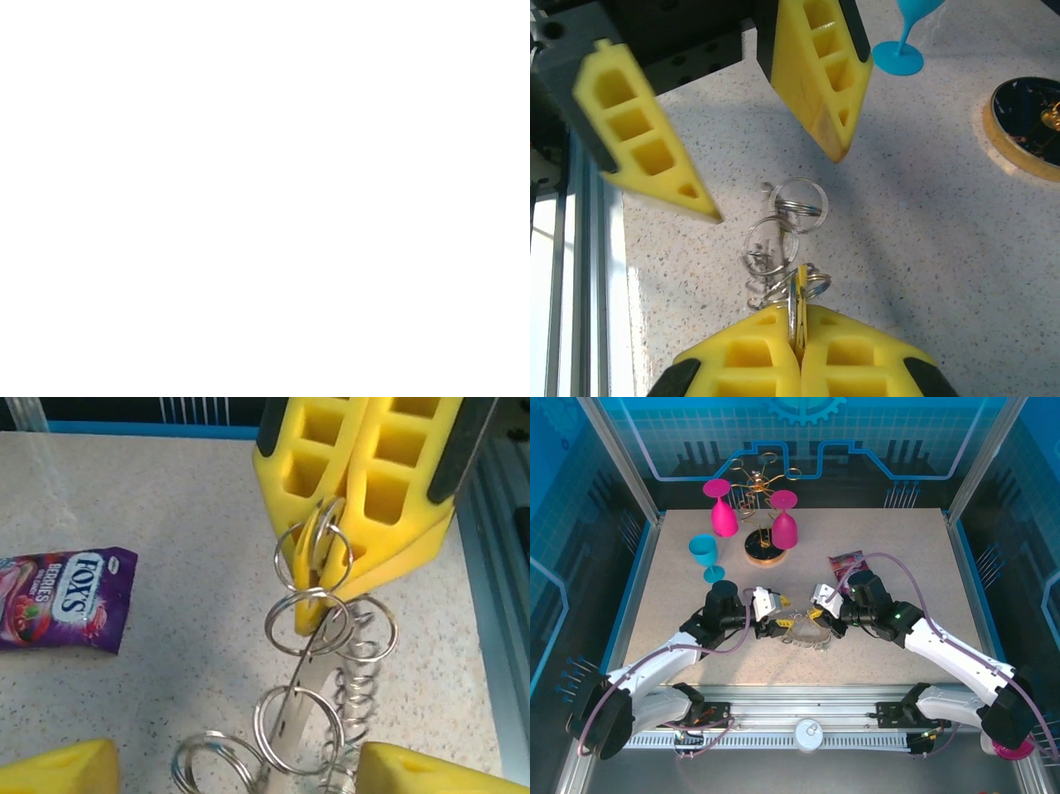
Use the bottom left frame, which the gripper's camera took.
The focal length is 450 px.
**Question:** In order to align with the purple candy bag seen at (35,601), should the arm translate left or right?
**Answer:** left

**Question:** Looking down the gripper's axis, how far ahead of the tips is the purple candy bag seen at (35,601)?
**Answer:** 11 in

